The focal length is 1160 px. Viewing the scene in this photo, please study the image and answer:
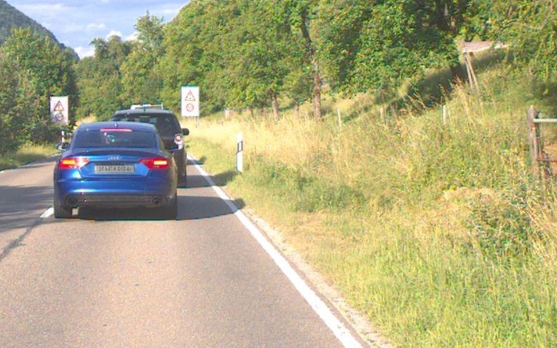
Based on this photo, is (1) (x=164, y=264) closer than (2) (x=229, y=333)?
No

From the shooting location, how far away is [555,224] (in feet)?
33.0

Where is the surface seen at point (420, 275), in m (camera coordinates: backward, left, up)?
(-10.06, -1.20, -0.82)

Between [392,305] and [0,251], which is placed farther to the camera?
[0,251]

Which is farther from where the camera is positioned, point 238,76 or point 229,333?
point 238,76

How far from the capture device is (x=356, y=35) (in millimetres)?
38348

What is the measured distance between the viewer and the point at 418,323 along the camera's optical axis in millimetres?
8227

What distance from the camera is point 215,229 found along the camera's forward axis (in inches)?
622

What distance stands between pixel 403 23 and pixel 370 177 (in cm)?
1723

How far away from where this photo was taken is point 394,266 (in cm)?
1080

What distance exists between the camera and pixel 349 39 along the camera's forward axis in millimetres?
38054

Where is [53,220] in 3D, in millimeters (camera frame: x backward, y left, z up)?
(-16769, 3259, -645)

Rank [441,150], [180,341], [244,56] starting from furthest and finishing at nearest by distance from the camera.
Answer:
[244,56] > [441,150] > [180,341]

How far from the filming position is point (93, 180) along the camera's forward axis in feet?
53.1

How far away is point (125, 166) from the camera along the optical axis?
644 inches

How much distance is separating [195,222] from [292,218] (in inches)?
54.3

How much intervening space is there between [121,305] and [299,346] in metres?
1.94

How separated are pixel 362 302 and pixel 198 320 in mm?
1509

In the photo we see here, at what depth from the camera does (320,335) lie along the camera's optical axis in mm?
8245

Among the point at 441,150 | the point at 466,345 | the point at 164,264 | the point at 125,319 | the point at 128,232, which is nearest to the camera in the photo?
the point at 466,345

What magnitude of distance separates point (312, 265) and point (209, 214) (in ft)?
20.3

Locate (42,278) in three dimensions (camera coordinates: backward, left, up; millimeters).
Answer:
(-10876, 2225, -936)

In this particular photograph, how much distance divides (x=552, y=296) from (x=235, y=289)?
319 cm
